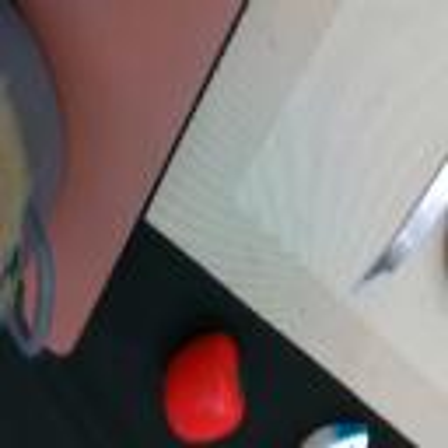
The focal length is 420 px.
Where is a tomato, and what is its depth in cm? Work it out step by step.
Position in the image: (204, 383)
Opposite edges: (166, 386), (243, 386)
Size in pixels = 243 − 166 = 77 px
Real size ≈ 5.7 cm
Distance = focal length × real size / size in pixels = 420 × 5.7 / 77 = 31.1 cm
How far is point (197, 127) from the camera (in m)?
0.276
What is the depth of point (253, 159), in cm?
28.5
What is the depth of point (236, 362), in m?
0.319
